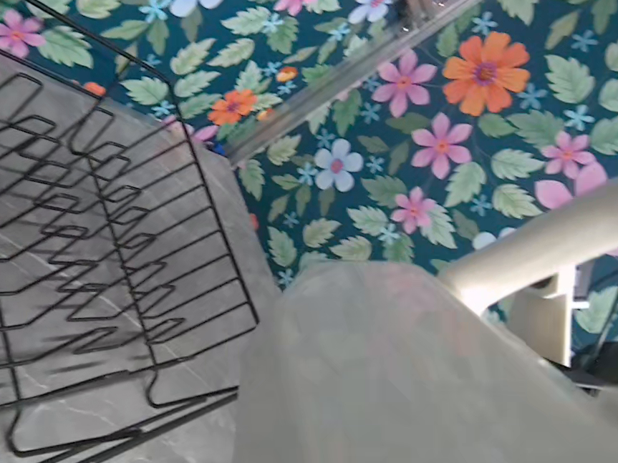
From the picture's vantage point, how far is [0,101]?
441mm

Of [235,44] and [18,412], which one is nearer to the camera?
[18,412]

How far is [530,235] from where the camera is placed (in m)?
0.12

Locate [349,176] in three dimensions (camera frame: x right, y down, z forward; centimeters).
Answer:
(6.3, -8.8, 87.4)

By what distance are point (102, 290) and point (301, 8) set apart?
46.4 centimetres

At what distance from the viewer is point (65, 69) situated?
22.62 inches

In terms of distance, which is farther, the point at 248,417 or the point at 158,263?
the point at 158,263

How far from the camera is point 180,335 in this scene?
52.9cm

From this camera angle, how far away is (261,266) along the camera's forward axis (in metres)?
0.82

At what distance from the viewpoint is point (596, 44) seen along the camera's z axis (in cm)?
76.3

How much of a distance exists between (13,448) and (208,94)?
1.891 ft

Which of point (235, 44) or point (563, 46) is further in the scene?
point (563, 46)

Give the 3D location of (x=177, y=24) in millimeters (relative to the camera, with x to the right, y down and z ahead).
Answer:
(-171, -245, 610)

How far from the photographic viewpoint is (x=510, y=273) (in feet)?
0.39

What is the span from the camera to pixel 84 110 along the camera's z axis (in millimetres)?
561

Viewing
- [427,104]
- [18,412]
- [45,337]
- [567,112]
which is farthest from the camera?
[427,104]

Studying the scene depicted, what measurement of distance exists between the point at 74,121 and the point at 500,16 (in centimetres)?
65.5

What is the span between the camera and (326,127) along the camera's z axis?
896mm

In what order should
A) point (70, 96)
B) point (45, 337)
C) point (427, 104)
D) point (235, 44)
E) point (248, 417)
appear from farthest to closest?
point (427, 104)
point (235, 44)
point (70, 96)
point (45, 337)
point (248, 417)

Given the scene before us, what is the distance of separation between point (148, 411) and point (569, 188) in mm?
651

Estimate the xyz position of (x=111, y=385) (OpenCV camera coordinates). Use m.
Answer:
(-0.182, 0.132, 0.410)

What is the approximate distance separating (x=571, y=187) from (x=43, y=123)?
2.330 feet

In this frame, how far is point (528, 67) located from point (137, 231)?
24.59 inches
